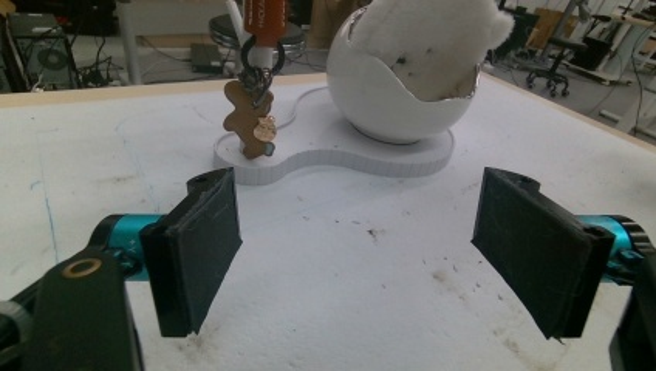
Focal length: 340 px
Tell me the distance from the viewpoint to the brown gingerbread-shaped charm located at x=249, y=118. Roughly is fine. 24 centimetres.
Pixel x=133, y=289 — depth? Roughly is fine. 17 centimetres.
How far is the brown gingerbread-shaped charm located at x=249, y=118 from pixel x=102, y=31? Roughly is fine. 254 centimetres.
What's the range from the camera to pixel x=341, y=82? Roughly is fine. 28 centimetres.
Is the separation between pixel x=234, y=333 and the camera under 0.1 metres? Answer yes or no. No.
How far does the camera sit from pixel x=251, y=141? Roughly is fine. 25 centimetres.
